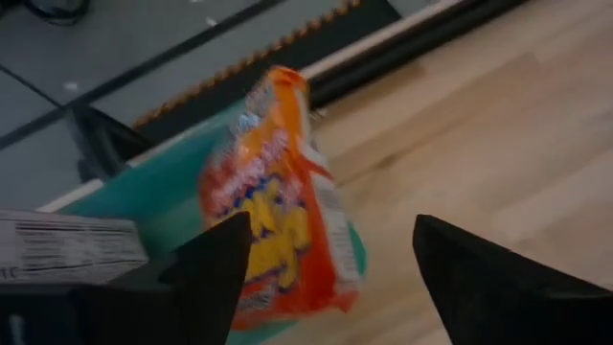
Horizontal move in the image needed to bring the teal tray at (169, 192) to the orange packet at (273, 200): right.
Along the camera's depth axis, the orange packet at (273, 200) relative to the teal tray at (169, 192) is closer.
